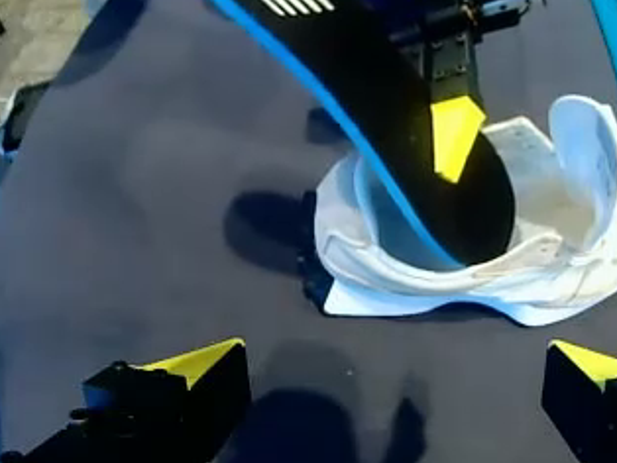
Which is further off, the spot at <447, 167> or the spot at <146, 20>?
the spot at <146, 20>
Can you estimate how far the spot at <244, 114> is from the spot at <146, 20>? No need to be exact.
roughly 8 inches
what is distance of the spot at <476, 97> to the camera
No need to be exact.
roughly 7 inches
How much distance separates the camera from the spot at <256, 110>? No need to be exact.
roughly 14 inches
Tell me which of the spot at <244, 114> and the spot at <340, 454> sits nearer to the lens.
the spot at <340, 454>
